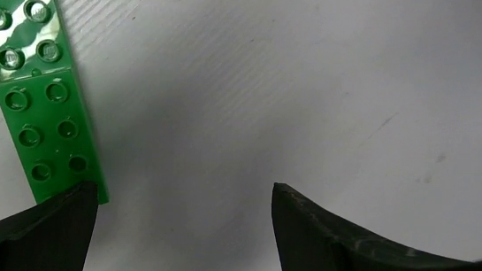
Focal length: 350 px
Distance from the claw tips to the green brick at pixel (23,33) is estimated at 9 cm.
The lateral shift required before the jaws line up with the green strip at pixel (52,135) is 6 cm to the left.
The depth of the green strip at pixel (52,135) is 15 cm.
